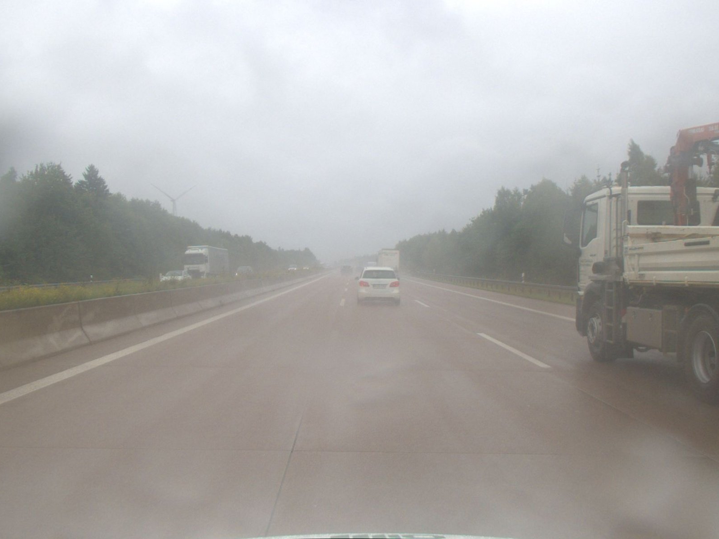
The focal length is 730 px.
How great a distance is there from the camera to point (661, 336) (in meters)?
10.1

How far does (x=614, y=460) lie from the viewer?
5980mm

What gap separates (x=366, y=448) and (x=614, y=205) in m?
7.01

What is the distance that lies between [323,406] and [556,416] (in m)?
2.48

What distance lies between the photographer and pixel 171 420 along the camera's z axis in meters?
7.13

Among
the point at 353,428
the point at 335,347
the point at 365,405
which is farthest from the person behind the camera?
the point at 335,347

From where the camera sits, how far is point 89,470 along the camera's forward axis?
214 inches

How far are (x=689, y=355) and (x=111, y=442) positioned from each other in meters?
7.01

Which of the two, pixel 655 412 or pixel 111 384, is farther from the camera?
pixel 111 384

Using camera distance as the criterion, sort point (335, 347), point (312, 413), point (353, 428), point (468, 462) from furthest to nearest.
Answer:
point (335, 347), point (312, 413), point (353, 428), point (468, 462)

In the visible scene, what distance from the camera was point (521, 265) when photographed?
4458cm

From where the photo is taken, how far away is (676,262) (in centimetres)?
931

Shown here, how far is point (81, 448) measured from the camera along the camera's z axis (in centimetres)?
603

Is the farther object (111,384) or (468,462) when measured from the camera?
(111,384)

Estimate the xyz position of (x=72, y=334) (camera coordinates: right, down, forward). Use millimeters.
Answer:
(-5217, 1133, 13134)

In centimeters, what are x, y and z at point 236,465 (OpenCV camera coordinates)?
(-94, 142, 554)

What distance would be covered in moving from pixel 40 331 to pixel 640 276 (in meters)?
9.68

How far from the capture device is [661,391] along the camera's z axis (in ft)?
31.3

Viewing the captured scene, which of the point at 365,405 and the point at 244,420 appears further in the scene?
the point at 365,405

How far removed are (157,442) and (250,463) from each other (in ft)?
3.73

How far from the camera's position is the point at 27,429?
6.66 metres

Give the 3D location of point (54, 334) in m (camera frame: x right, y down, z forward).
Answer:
(-5.20, 1.05, 12.29)

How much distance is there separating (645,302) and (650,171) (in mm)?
2086
